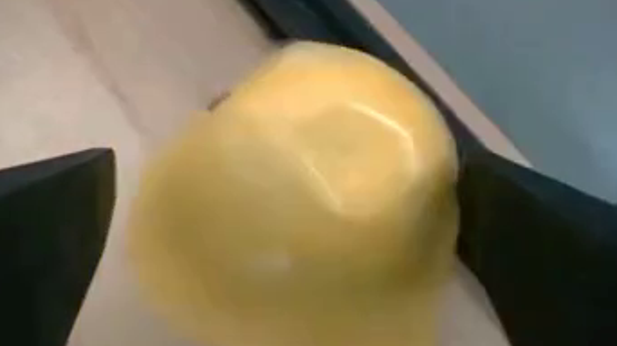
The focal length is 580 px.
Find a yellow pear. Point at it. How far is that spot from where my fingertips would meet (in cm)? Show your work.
Where the fingertips would meet: at (279, 188), depth ~ 10.9 cm
Yellow pear: at (294, 213), depth ~ 9.6 cm
Forward = object depth - fingertip depth = 9.6 - 10.9 = -1.3 cm
Right of the fingertips ~ 0.1 cm
Down from the fingertips ~ 0.2 cm
Total distance = sqrt(forward**2 + right**2 + down**2) = sqrt((-1.3)**2 + 0.1**2 + 0.2**2) = 1.3 cm
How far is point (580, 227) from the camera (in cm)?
7.4
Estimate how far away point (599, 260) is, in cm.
6.9
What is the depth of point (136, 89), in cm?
18.2
